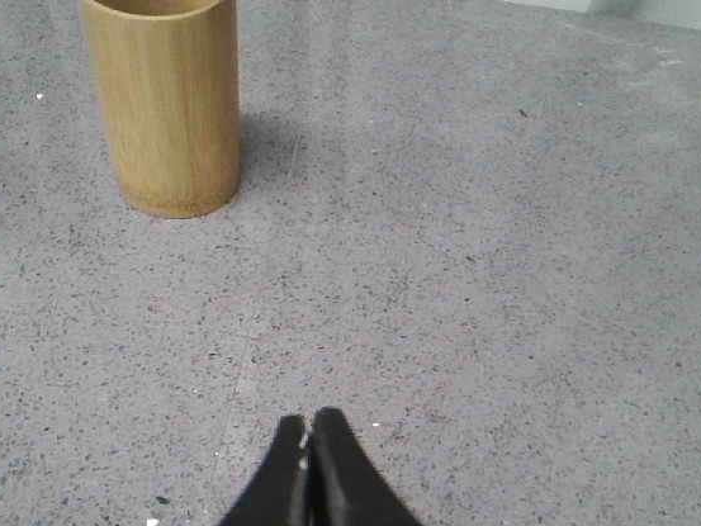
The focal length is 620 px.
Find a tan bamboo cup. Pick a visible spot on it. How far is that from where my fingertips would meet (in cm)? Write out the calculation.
Where the fingertips would meet: pixel (323, 460), depth ≈ 11.7 cm
Tan bamboo cup: pixel (164, 53), depth ≈ 30.3 cm
Ahead = object depth - fingertip depth = 30.3 - 11.7 = 18.6 cm
Right of the fingertips ≈ -7.2 cm
Down from the fingertips ≈ -14.6 cm
Straight-line distance = √(ahead² + right² + down²) = √(18.6² + (-7.2)² + (-14.6)²) = 24.7 cm
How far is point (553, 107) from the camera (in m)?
0.50
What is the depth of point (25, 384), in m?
0.31
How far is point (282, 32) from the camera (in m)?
0.54
